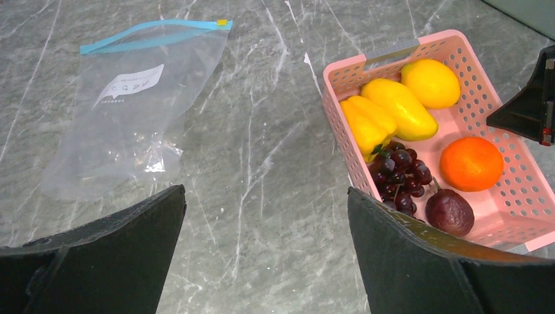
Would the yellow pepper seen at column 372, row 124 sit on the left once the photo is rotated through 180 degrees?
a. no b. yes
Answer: b.
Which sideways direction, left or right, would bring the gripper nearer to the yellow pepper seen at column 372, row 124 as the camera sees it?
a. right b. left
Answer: a.
